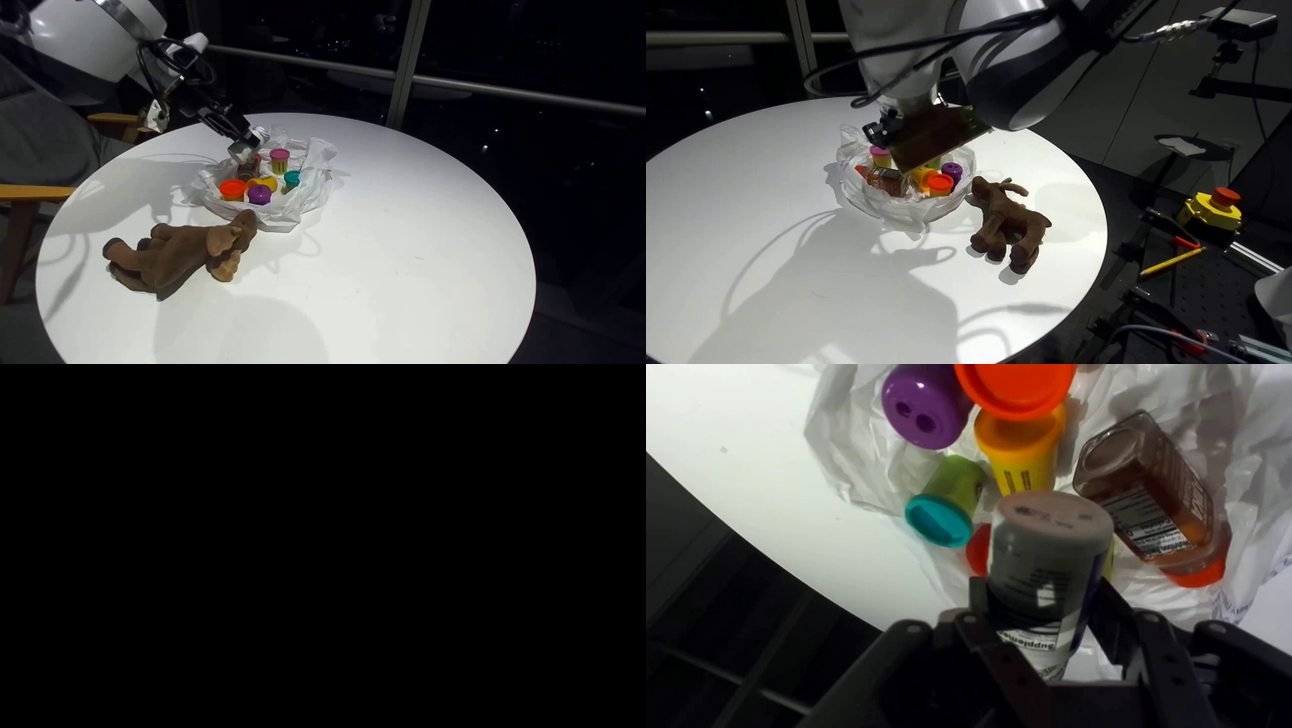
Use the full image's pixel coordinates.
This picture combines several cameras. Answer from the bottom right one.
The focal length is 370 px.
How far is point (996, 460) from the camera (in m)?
0.212
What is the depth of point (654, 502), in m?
1.677
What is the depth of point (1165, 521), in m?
0.201
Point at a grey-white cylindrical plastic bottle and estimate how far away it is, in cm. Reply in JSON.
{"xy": [1050, 565], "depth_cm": 13.0}
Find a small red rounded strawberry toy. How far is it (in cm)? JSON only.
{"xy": [978, 548], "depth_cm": 31.1}
